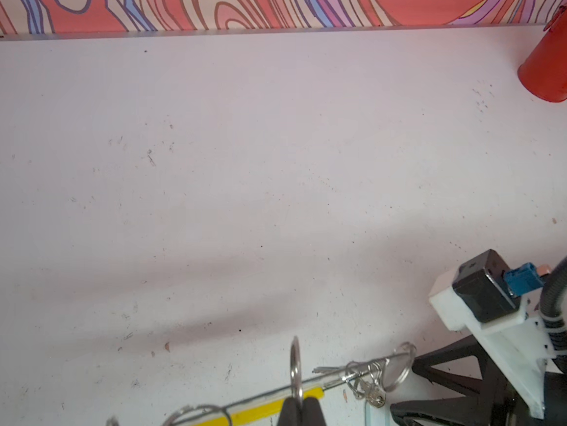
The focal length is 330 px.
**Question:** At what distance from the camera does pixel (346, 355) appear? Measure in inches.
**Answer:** In this image, the depth of pixel (346, 355) is roughly 12.0 in.

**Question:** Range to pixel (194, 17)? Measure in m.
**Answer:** Measured from the camera, pixel (194, 17) is 0.530 m away.

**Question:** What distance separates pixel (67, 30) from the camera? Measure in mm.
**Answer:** Pixel (67, 30) appears at a camera distance of 500 mm.

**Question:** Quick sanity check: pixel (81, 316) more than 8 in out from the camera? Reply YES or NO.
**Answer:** YES

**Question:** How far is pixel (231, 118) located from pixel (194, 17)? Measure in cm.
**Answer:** Taking depth into account, pixel (231, 118) and pixel (194, 17) are 20.1 cm apart.

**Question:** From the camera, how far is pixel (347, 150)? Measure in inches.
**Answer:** Pixel (347, 150) is at a depth of 17.0 in.

